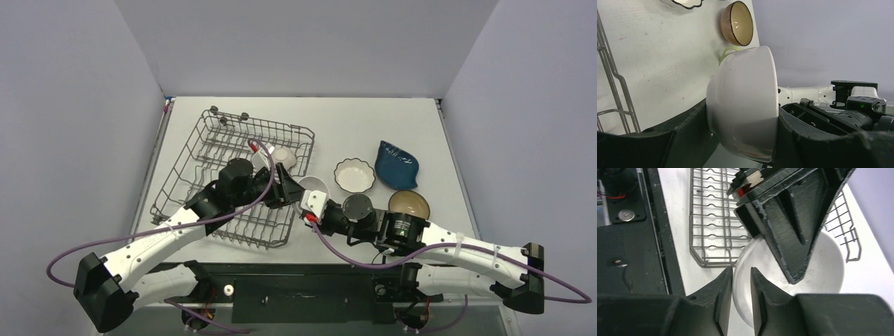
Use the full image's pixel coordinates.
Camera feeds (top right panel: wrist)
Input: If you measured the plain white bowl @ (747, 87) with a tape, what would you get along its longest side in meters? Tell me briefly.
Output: It's about 0.086 m long.
